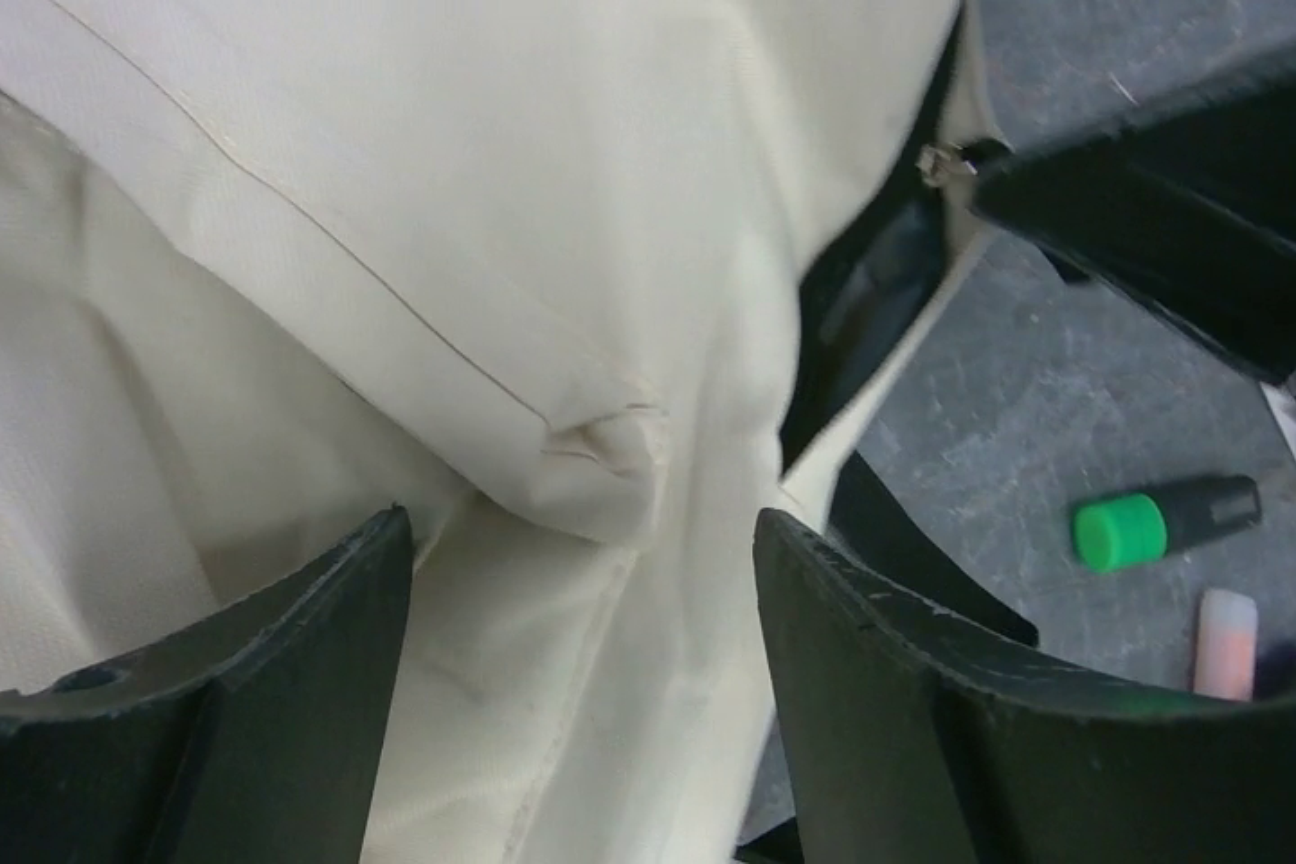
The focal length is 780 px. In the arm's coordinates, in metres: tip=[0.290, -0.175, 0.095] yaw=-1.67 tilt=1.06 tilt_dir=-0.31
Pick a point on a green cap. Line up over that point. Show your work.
Green cap: pixel (1120, 522)
Where the gripper would land: (553, 533)
Error right in the image ≈ 0.247 m
Error up in the image ≈ 0.004 m
Image right, in the arm's axes = (cos(yaw), sin(yaw)) = (cos(-1.67), sin(-1.67)) = (-0.099, -0.995)
Image up, in the arm's axes = (-sin(yaw), cos(yaw)) = (0.995, -0.099)
Move = error right × image right + error up × image up = 0.247 × (-0.099, -0.995) + 0.004 × (0.995, -0.099) = (-0.020, -0.246) m
Goal = tip + move = (0.290, -0.175) + (-0.020, -0.246) = (0.270, -0.421) m
Length of the move = √((-0.020)² + (-0.246)²) = 0.247 m
Lined up before the move (within 0.02 m)? 0.247 ≥ 0.02, so no
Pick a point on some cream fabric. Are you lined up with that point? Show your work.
Cream fabric: pixel (310, 261)
Where the gripper would land: (553, 533)
Error right in the image ≈ -0.051 m
Error up in the image ≈ 0.051 m
Image right, in the arm's axes = (cos(yaw), sin(yaw)) = (cos(-1.67), sin(-1.67)) = (-0.099, -0.995)
Image up, in the arm's axes = (-sin(yaw), cos(yaw)) = (0.995, -0.099)
Move = error right × image right + error up × image up = -0.051 × (-0.099, -0.995) + 0.051 × (0.995, -0.099) = (0.056, 0.046) m
Goal = tip + move = (0.290, -0.175) + (0.056, 0.046) = (0.346, -0.129) m
Length of the move = √(0.056² + 0.046²) = 0.072 m
Lined up (within 0.02 m)? 0.072 ≥ 0.02, so no
